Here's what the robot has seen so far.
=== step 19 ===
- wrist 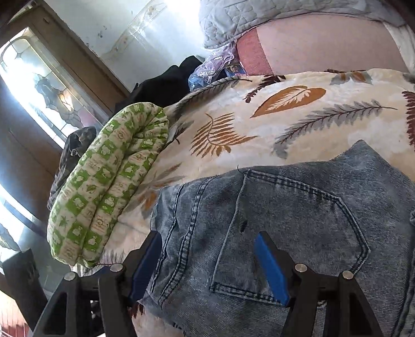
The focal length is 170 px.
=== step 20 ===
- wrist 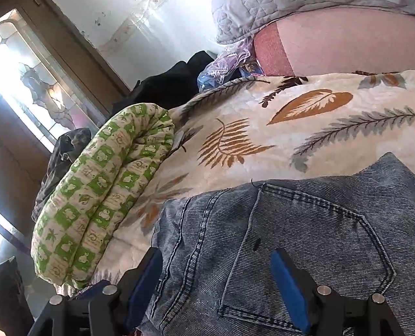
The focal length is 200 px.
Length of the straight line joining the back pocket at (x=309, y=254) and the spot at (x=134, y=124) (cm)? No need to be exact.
42

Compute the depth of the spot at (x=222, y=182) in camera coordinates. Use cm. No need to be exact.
30

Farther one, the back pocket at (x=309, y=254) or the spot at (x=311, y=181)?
spot at (x=311, y=181)

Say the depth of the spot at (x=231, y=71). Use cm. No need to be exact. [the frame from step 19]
51

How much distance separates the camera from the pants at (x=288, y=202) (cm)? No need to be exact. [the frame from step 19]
13

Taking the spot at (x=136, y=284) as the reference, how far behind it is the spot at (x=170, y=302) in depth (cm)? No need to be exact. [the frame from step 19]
7

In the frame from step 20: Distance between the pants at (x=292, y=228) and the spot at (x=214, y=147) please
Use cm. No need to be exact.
27

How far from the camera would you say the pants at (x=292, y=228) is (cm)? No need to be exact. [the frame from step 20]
14

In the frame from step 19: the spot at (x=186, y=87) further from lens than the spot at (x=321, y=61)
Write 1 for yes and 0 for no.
1

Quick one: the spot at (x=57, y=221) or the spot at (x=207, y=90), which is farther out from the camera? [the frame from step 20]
spot at (x=207, y=90)

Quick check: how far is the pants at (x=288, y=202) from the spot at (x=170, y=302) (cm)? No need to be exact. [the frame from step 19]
15

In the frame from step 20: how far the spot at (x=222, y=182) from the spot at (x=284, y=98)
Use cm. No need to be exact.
26

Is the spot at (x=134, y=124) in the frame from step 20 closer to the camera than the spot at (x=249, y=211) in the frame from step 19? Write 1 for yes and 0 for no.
0

